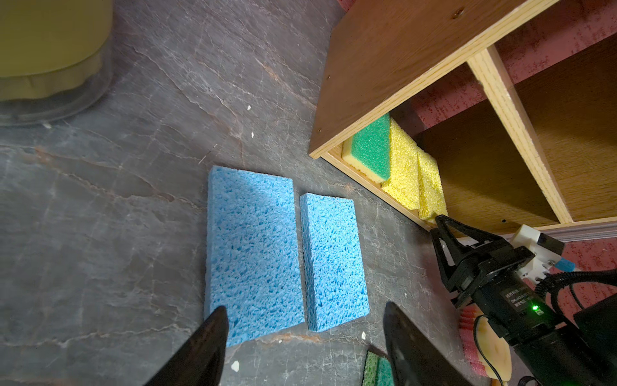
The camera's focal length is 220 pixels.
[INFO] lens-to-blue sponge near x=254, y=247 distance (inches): 6.8
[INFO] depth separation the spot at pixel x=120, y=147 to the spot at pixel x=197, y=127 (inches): 1.5
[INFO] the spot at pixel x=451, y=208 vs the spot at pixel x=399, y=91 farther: spot at pixel x=451, y=208
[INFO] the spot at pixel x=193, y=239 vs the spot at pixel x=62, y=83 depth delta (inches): 1.9
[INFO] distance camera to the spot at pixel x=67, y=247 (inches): 4.8
